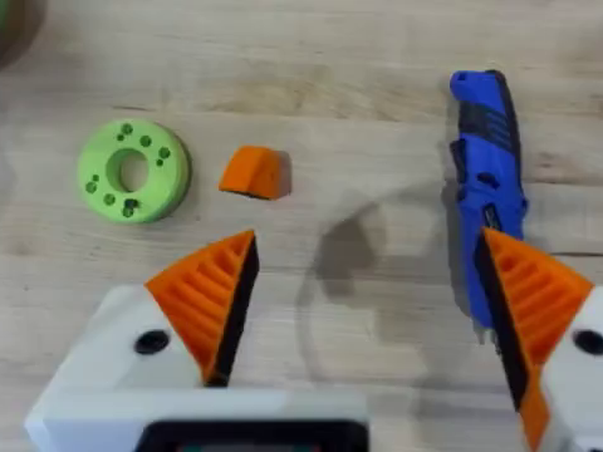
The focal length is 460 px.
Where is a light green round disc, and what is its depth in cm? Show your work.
Position in the image: (126, 137)
Endpoints: (78, 171), (189, 171)
Size in the image = 189 - 78 = 111 px
Physical size ≈ 9.2 cm
Depth = focal length × physical size / size in the image = 460 × 9.2 / 111 = 38.1 cm
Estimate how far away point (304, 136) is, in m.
0.40
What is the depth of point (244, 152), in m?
0.34
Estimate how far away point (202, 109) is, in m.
0.40
